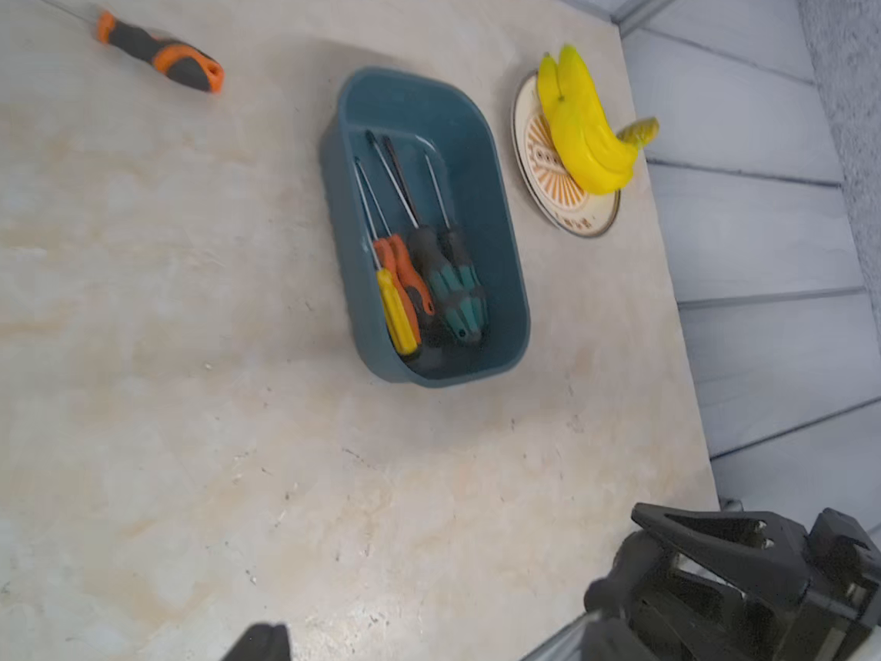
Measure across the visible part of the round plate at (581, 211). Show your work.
Actual size: about 18.7 cm
Edge pixels: (513, 105), (603, 233)
Size in pixels = sqrt((603 - 513)^2 + (233 - 105)^2) = 156 px
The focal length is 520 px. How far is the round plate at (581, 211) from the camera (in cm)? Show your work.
Depth = focal length * actual size / size in pixels = 520 * 18.7 / 156 = 62.3 cm
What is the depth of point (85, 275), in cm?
32.6
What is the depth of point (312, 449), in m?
0.398
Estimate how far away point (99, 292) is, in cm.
32.9
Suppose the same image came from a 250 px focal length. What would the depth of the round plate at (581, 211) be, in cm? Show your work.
Depth = focal length * actual size / size in pixels = 250 * 18.7 / 156 = 30.0 cm
